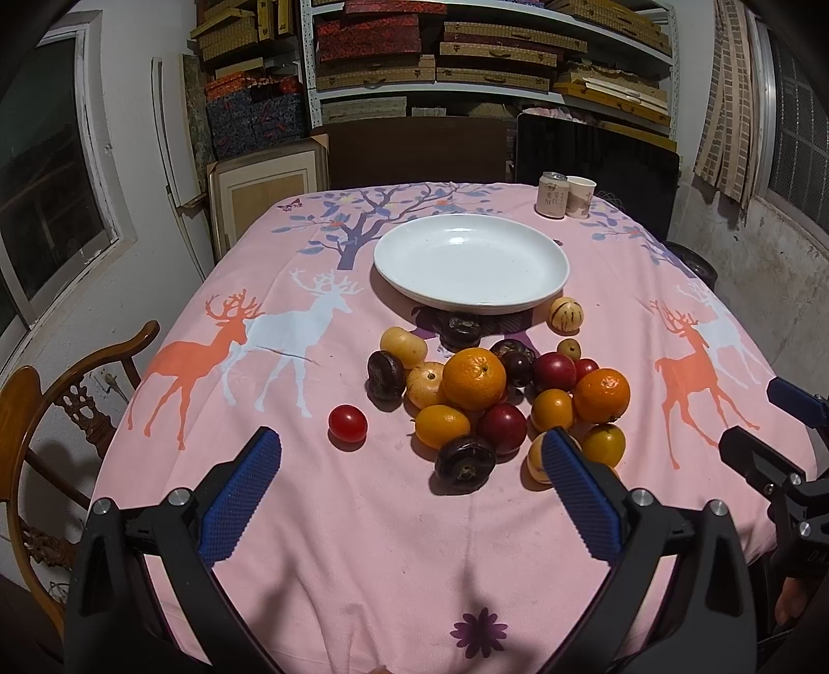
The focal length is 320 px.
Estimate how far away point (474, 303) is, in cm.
30.7
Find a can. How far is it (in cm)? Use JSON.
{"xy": [554, 188], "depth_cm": 53.7}
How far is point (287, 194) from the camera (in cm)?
130.0
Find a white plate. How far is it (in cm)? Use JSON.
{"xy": [470, 263], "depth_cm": 42.7}
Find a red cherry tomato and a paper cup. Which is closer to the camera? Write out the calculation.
Red cherry tomato: at (346, 422), depth ≈ 23.2 cm
Paper cup: at (583, 188), depth ≈ 53.5 cm
Compare the depths: 23.2 < 53.5
Closer to the camera: red cherry tomato
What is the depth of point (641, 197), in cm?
122.2
